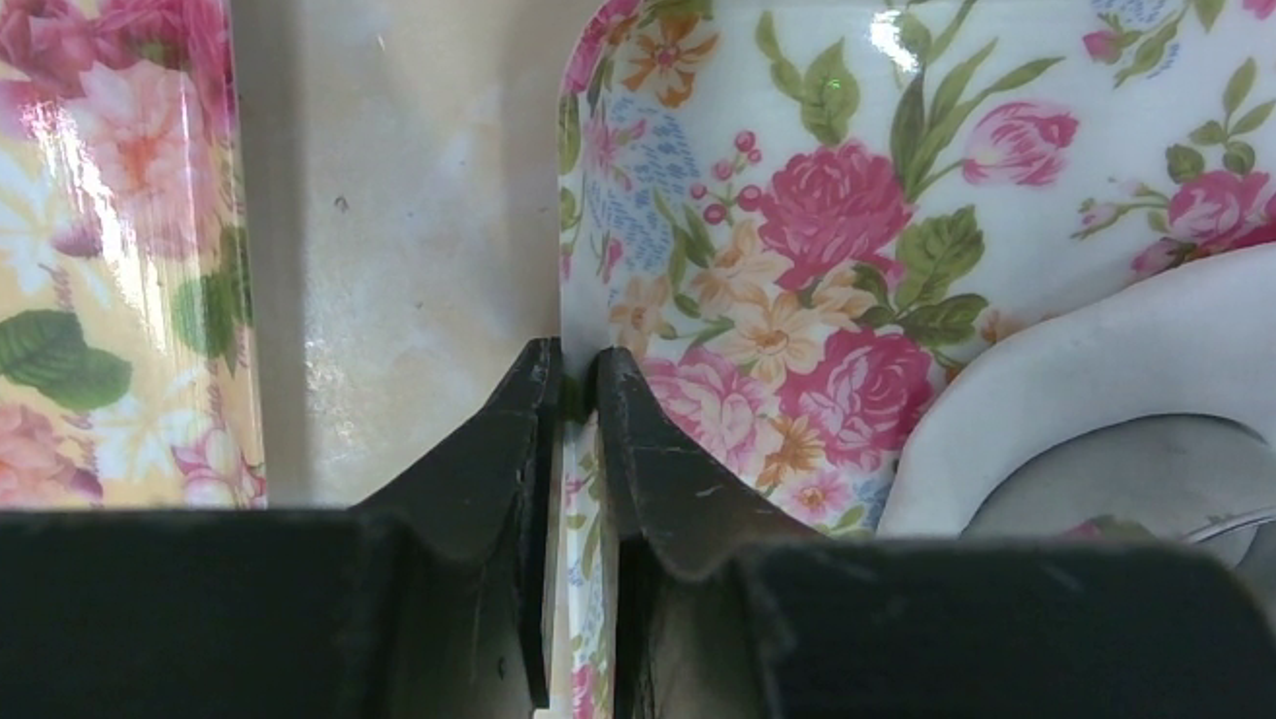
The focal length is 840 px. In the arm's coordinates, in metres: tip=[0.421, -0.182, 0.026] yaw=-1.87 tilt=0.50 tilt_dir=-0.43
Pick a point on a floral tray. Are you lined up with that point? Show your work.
Floral tray: pixel (913, 135)
Where the gripper would land: (574, 367)
Offset right in the picture: about 0.058 m
Offset up in the picture: about 0.041 m
Picture right, in the arm's axes = (cos(yaw), sin(yaw)) = (cos(-1.87), sin(-1.87)) = (-0.295, -0.956)
Picture up, in the arm's axes = (-sin(yaw), cos(yaw)) = (0.956, -0.295)
Move = offset right * picture right + offset up * picture up = 0.058 * (-0.295, -0.956) + 0.041 * (0.956, -0.295) = (0.022, -0.068) m
Target = tip + move = (0.421, -0.182) + (0.022, -0.068) = (0.443, -0.250) m
Length of the move = sqrt(0.022^2 + (-0.068)^2) = 0.071 m
Lined up (within 0.02 m)? 0.071 >= 0.02, so no
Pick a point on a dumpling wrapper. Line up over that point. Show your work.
Dumpling wrapper: pixel (1238, 339)
Where the gripper would land: (574, 367)
Offset right in the picture: about 0.121 m
Offset up in the picture: about 0.004 m
Picture right, in the arm's axes = (cos(yaw), sin(yaw)) = (cos(-1.87), sin(-1.87)) = (-0.295, -0.956)
Picture up, in the arm's axes = (-sin(yaw), cos(yaw)) = (0.956, -0.295)
Move = offset right * picture right + offset up * picture up = 0.121 * (-0.295, -0.956) + 0.004 * (0.956, -0.295) = (-0.032, -0.117) m
Target = tip + move = (0.421, -0.182) + (-0.032, -0.117) = (0.389, -0.299) m
Length of the move = sqrt((-0.032)^2 + (-0.117)^2) = 0.121 m
Lined up before moving (within 0.02 m)? 0.121 >= 0.02, so no
